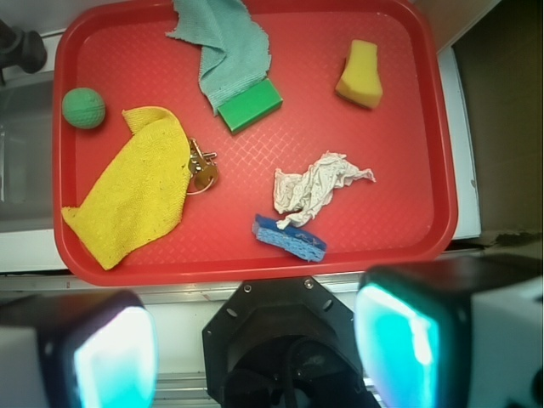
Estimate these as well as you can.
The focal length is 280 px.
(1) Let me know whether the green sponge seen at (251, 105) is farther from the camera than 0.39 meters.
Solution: No.
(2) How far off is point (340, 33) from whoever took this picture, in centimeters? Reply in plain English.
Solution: In this image, the depth of point (340, 33) is roughly 31.3 centimeters.
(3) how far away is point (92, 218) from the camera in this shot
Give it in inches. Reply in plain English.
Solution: The z-distance from the camera to point (92, 218) is 11.3 inches.
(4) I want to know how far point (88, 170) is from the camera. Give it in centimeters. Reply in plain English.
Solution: In this image, the depth of point (88, 170) is roughly 30.4 centimeters.
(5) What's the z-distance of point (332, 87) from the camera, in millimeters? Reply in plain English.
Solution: In this image, the depth of point (332, 87) is roughly 309 millimeters.
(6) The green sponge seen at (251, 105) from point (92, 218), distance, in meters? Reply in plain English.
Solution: The estimated distance from point (92, 218) to the green sponge seen at (251, 105) is 0.205 meters.
